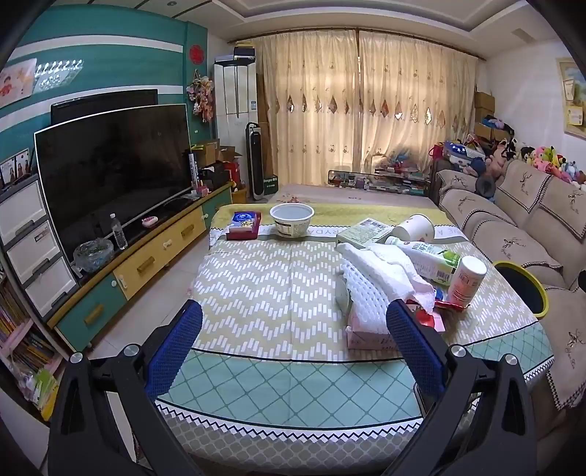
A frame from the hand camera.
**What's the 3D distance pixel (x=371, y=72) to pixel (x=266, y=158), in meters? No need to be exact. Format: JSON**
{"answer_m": 1.8}

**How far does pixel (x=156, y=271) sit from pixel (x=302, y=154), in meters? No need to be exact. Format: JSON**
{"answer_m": 2.3}

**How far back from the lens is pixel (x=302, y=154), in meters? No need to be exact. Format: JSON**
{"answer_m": 2.9}

